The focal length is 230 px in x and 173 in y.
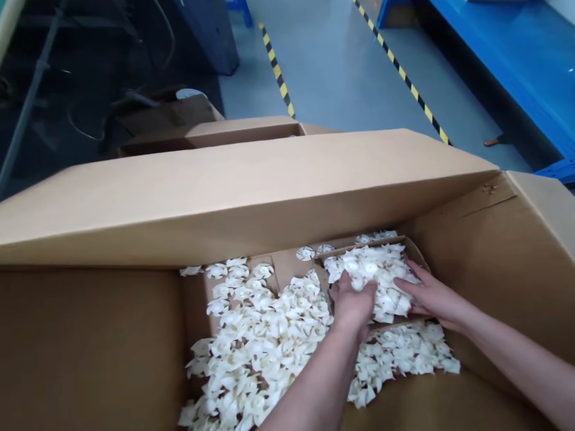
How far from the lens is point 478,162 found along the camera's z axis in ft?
0.737

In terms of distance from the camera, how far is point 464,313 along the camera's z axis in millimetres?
231

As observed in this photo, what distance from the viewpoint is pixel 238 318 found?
1.581 feet

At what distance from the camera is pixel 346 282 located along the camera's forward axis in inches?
13.96

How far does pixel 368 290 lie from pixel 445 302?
10.0 cm

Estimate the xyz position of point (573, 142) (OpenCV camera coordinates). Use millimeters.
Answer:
(1001, -345, 609)

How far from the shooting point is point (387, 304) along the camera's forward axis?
0.338 meters

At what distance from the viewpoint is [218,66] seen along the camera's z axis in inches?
51.69

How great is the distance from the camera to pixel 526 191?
0.196 m

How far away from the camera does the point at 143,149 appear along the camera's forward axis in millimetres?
753

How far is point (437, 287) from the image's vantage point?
0.278 m

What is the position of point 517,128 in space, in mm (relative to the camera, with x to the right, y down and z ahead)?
(1351, -692, 1090)

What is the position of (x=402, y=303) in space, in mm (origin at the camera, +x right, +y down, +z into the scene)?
(186, 192, 336)
